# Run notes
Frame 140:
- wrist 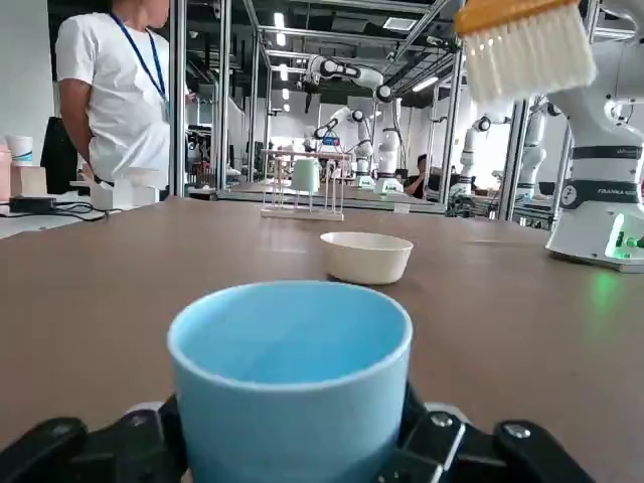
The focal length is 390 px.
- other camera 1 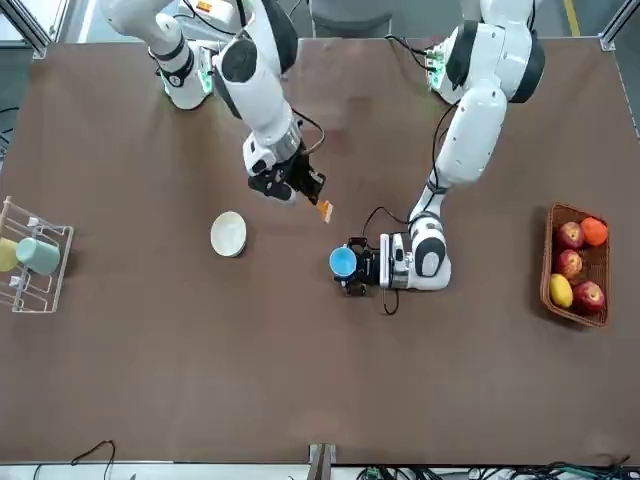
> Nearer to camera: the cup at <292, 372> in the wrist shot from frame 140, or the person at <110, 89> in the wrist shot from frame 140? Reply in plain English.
Comparing the cup at <292, 372> in the wrist shot from frame 140 and the person at <110, 89> in the wrist shot from frame 140, the smaller distance from the camera belongs to the cup.
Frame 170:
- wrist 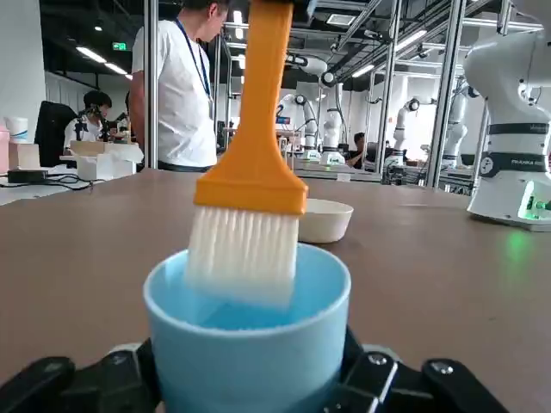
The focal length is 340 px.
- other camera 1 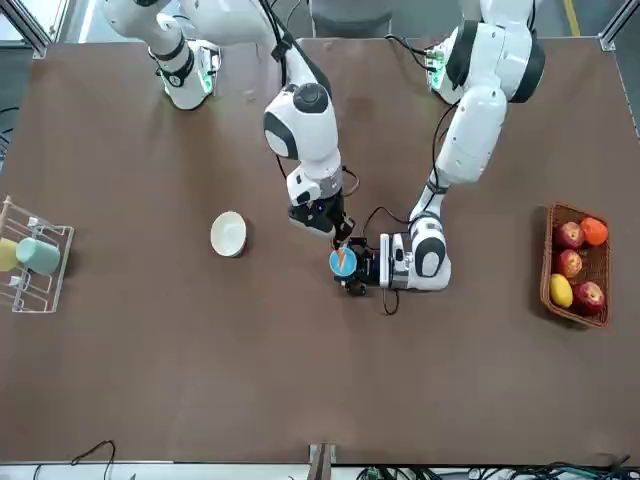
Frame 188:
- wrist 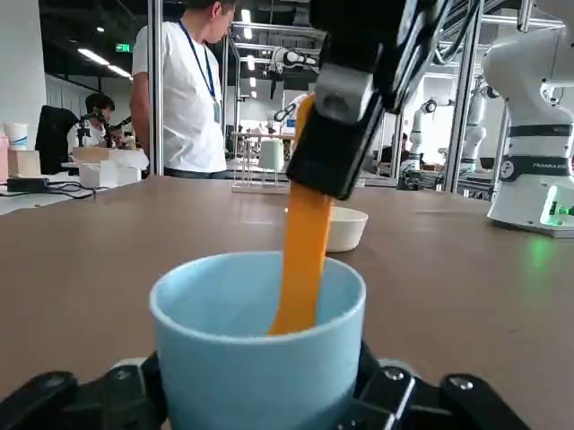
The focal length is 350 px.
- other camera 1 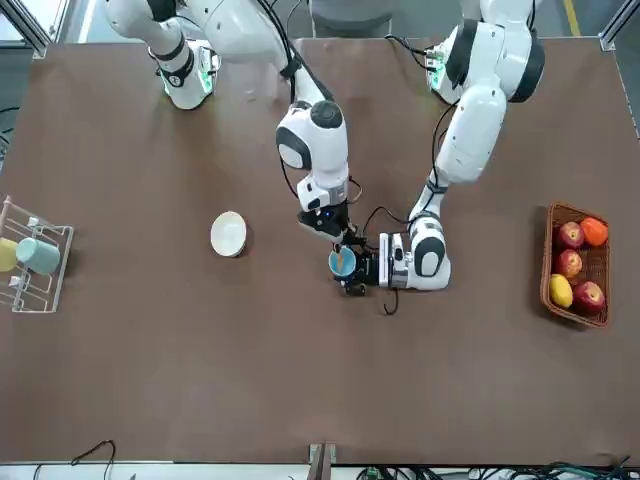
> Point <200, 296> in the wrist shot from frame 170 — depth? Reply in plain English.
Relative to the camera, point <200, 296> in the wrist shot from frame 170 sits at a depth of 13.3 cm.
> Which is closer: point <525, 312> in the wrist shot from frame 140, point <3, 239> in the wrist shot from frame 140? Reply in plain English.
Between point <525, 312> in the wrist shot from frame 140 and point <3, 239> in the wrist shot from frame 140, the one closer to the camera is point <525, 312> in the wrist shot from frame 140.
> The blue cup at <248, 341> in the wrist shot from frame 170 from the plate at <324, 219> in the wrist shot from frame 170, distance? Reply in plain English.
The segment joining the blue cup at <248, 341> in the wrist shot from frame 170 and the plate at <324, 219> in the wrist shot from frame 170 has a length of 37.5 cm.
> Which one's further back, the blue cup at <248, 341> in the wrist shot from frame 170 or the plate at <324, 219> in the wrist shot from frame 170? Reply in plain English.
Of the blue cup at <248, 341> in the wrist shot from frame 170 and the plate at <324, 219> in the wrist shot from frame 170, the one with the larger depth is the plate.
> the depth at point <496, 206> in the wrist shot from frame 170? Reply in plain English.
Point <496, 206> in the wrist shot from frame 170 is at a depth of 70.5 cm.
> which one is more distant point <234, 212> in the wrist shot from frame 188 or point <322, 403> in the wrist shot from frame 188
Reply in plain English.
Comparing how far point <234, 212> in the wrist shot from frame 188 and point <322, 403> in the wrist shot from frame 188 are from the camera, the farther is point <234, 212> in the wrist shot from frame 188.
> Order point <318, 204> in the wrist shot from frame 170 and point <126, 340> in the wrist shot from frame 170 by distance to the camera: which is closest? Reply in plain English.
In the comparison between point <318, 204> in the wrist shot from frame 170 and point <126, 340> in the wrist shot from frame 170, the closer to the camera is point <126, 340> in the wrist shot from frame 170.
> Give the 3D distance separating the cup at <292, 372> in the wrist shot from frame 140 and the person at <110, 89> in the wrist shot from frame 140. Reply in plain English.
The person at <110, 89> in the wrist shot from frame 140 lies at a distance from the cup at <292, 372> in the wrist shot from frame 140 of about 160.4 cm.
